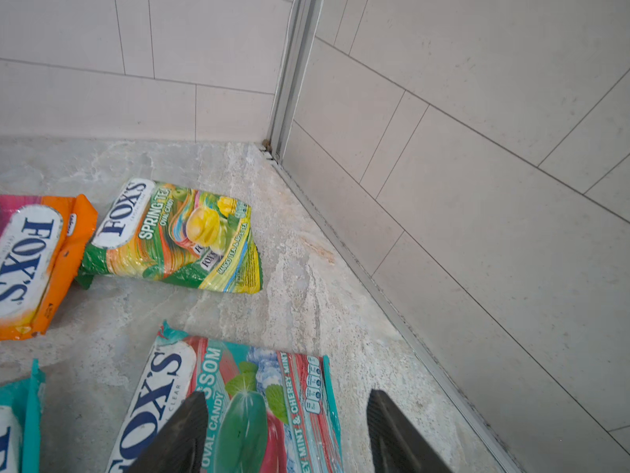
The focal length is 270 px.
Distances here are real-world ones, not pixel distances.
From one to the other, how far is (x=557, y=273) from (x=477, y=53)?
18.5 centimetres

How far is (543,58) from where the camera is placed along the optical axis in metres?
0.227

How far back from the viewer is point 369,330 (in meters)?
0.283

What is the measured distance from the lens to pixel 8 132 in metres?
0.312

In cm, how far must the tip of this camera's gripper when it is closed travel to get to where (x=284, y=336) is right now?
15.8

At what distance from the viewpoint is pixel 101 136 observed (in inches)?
14.80

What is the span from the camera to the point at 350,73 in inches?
15.08

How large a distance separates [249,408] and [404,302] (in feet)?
0.793

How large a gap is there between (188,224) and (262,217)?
0.367 ft

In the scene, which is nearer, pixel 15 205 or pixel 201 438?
pixel 201 438

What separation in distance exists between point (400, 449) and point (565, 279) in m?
0.238

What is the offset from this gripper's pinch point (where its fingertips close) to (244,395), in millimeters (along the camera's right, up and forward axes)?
(-37, -46, 83)

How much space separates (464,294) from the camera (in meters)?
0.292

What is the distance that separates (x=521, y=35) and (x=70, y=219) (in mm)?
403

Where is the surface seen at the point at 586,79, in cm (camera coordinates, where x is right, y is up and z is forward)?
(18.0, 9.8, 21.1)

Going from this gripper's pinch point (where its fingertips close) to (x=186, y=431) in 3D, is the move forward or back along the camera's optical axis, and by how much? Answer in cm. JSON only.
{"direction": "back", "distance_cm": 2.5}

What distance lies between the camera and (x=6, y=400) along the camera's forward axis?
0.411 feet

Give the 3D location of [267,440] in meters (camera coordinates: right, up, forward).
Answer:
(-0.032, -0.126, 0.164)

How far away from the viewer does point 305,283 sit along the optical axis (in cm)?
29.8

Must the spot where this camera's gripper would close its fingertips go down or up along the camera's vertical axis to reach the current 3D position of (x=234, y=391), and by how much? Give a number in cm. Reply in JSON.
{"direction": "down", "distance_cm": 4.3}

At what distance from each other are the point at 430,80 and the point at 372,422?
1.013 feet

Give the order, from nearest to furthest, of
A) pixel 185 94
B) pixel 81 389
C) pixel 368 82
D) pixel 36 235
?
pixel 81 389
pixel 36 235
pixel 368 82
pixel 185 94

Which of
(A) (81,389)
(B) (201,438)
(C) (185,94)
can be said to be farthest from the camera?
(C) (185,94)

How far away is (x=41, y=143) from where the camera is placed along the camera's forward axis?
0.308 m

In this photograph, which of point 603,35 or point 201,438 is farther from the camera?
point 603,35

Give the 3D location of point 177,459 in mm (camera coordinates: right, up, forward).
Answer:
(-34, -52, 59)

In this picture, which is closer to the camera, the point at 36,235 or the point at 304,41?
the point at 36,235
